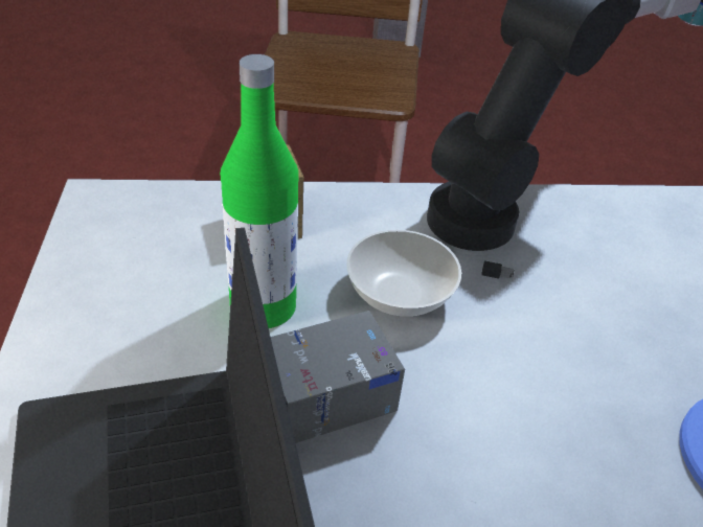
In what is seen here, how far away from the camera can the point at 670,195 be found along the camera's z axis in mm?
1029

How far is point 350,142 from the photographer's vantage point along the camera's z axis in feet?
8.399

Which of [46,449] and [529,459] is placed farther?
[529,459]

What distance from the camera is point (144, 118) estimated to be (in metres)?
2.598

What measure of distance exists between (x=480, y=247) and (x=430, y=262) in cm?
8.2

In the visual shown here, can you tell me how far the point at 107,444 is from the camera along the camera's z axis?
0.657 m

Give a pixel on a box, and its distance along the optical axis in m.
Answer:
(337, 374), 0.667 m

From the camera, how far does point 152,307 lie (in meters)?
0.804

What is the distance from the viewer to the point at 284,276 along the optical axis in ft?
2.466

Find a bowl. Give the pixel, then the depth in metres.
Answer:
(403, 272), 0.869 metres

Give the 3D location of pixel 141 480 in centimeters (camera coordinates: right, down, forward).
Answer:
(-18.7, 19.4, 63.2)

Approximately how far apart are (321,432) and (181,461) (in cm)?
13.5

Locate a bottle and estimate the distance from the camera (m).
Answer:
(263, 192), 0.667 m

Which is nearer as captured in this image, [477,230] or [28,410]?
[28,410]

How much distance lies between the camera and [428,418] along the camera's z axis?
2.361 feet

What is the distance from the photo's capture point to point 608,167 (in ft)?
8.328

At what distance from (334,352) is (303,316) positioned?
0.133 m

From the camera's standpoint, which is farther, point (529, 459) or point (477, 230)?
point (477, 230)

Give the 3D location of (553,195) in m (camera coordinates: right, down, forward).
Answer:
(0.281, -0.095, 1.012)

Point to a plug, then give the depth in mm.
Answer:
(496, 270), 869 mm

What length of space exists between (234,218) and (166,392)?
187 mm
